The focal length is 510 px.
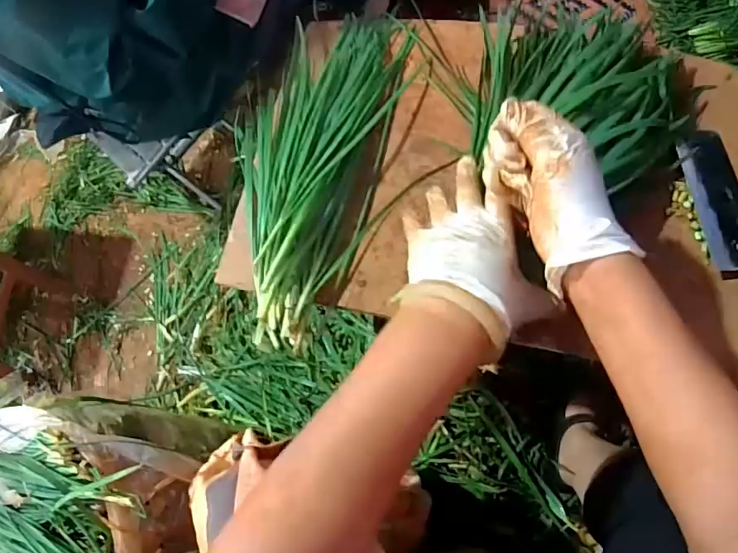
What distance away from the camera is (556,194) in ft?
0.929

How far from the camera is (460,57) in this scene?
0.571 meters

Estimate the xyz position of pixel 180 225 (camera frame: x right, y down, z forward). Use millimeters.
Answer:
(-447, -127, 1153)

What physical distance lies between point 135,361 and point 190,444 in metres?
0.481

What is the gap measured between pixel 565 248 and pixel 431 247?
0.355ft

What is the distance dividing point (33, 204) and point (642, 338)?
5.380 ft

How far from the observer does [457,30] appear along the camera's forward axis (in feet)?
1.945

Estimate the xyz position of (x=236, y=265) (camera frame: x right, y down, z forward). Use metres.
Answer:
(-0.144, -0.013, 0.542)

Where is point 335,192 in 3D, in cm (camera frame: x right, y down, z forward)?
(-3.4, -8.8, 53.0)

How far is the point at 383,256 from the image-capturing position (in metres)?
0.514

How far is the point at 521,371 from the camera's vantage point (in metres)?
0.719

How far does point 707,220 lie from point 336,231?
0.386 m

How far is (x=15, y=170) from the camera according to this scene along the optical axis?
1.459 metres

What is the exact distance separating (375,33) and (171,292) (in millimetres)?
735

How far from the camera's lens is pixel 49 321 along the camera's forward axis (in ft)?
3.806

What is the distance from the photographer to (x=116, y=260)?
3.842ft

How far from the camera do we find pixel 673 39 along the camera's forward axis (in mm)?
975
